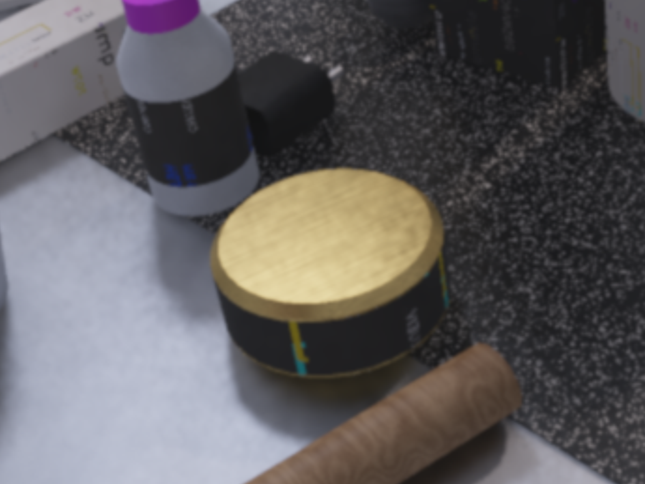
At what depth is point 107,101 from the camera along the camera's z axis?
662 millimetres

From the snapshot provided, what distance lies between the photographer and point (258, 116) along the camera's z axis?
0.591 m

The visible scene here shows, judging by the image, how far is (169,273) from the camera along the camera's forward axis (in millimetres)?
554

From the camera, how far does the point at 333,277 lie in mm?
479

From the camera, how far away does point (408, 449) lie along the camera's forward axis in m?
0.434

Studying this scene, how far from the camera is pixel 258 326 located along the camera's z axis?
0.481m

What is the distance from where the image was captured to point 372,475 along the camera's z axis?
429 mm
